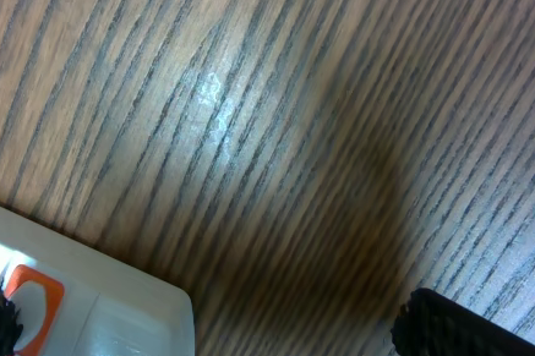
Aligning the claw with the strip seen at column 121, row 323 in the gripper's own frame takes 2.3 cm left and 0.7 cm down.
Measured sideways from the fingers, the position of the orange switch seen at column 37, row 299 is 4.6 cm left.
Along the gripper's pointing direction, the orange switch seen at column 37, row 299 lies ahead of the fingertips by 0.7 cm.
